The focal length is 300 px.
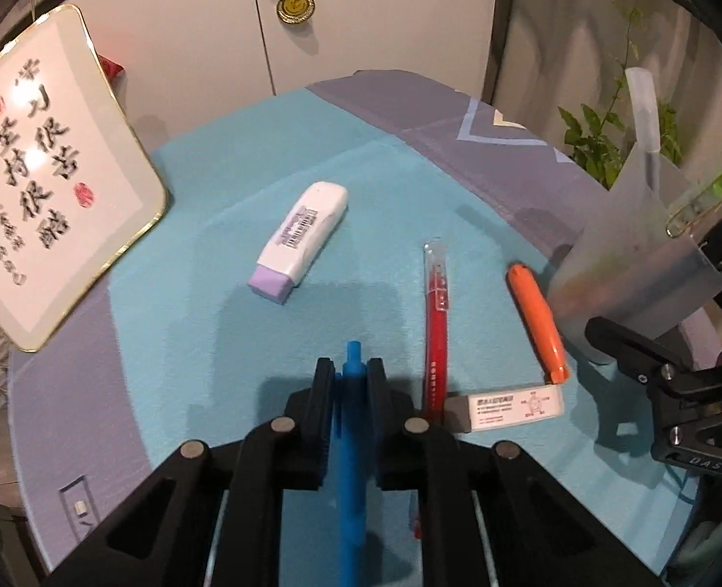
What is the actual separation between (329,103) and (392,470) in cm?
32.6

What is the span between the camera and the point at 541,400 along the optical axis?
0.353ft

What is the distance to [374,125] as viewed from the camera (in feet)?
0.78

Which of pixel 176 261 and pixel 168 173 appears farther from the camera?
pixel 168 173

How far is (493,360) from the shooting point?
129 millimetres

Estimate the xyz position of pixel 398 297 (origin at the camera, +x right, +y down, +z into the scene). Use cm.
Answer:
(1.9, 0.2, 14.8)

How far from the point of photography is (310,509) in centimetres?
9.7

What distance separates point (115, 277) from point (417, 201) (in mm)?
219

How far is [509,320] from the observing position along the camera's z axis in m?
0.14

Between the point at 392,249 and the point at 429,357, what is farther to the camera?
the point at 392,249

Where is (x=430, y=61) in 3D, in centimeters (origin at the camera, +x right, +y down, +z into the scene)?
(15.7, -50.7, 49.0)

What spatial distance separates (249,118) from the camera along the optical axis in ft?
0.87

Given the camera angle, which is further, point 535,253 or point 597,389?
point 535,253

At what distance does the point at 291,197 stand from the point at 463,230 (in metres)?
0.11

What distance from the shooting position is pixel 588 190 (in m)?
0.20

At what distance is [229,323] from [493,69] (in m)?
0.85

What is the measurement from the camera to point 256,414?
11.9 cm

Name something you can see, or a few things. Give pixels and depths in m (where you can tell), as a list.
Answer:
- orange marker [538,329]: 0.128 m
- blue pen [352,486]: 0.097 m
- framed calligraphy board [47,171]
- red pen [437,316]: 0.136 m
- small labelled eraser [512,406]: 0.108 m
